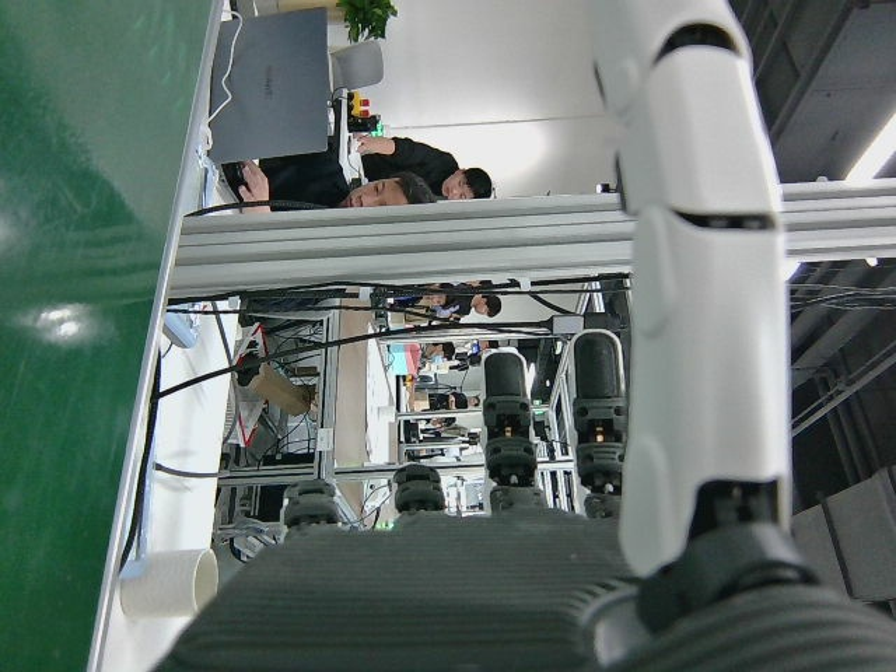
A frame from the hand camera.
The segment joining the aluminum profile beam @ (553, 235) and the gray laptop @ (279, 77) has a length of 0.875 meters.
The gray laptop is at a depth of 1.171 meters.
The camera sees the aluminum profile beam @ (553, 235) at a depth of 0.492 meters.
